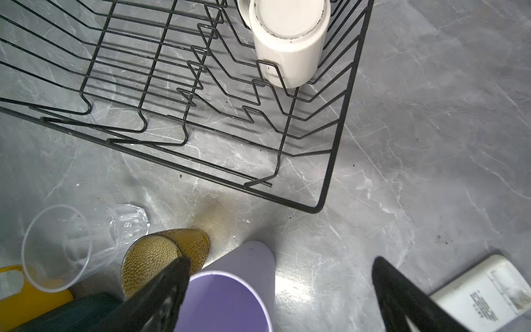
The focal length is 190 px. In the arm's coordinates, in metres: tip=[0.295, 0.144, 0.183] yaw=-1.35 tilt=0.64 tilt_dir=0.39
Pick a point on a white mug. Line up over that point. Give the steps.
White mug: pixel (288, 24)
Where the gripper would land: (291, 219)
Offset right in the picture ~ 0.006 m
Offset up in the picture ~ 0.184 m
Picture right, in the arm's axes = (cos(yaw), sin(yaw)) = (cos(-1.35), sin(-1.35)) = (0.219, -0.976)
Picture up, in the arm's axes = (-sin(yaw), cos(yaw)) = (0.976, 0.219)
Move = offset right * picture right + offset up * picture up = 0.006 * (0.219, -0.976) + 0.184 * (0.976, 0.219) = (0.181, 0.034) m
Goal = tip + move = (0.295, 0.144) + (0.181, 0.034) = (0.476, 0.178) m
Length of the move = sqrt(0.181**2 + 0.034**2) = 0.184 m
Lined up already (within 0.02 m)? 0.184 >= 0.02, so no
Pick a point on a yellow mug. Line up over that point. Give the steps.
Yellow mug: pixel (155, 249)
Where the gripper would land: (291, 219)
Offset right in the picture ~ -0.140 m
Offset up in the picture ~ -0.020 m
Picture right, in the arm's axes = (cos(yaw), sin(yaw)) = (cos(-1.35), sin(-1.35)) = (0.219, -0.976)
Picture up, in the arm's axes = (-sin(yaw), cos(yaw)) = (0.976, 0.219)
Move = offset right * picture right + offset up * picture up = -0.140 * (0.219, -0.976) + (-0.020) * (0.976, 0.219) = (-0.050, 0.132) m
Goal = tip + move = (0.295, 0.144) + (-0.050, 0.132) = (0.245, 0.276) m
Length of the move = sqrt((-0.050)**2 + 0.132**2) = 0.141 m
Lined up already (within 0.02 m)? 0.141 >= 0.02, so no
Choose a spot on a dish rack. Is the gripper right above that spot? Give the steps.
Dish rack: pixel (141, 76)
Where the gripper would land: (291, 219)
Offset right in the picture ~ -0.248 m
Offset up in the picture ~ 0.218 m
Picture right, in the arm's axes = (cos(yaw), sin(yaw)) = (cos(-1.35), sin(-1.35)) = (0.219, -0.976)
Picture up, in the arm's axes = (-sin(yaw), cos(yaw)) = (0.976, 0.219)
Move = offset right * picture right + offset up * picture up = -0.248 * (0.219, -0.976) + 0.218 * (0.976, 0.219) = (0.158, 0.290) m
Goal = tip + move = (0.295, 0.144) + (0.158, 0.290) = (0.453, 0.434) m
Length of the move = sqrt(0.158**2 + 0.290**2) = 0.330 m
Lined up (within 0.02 m)? 0.330 >= 0.02, so no
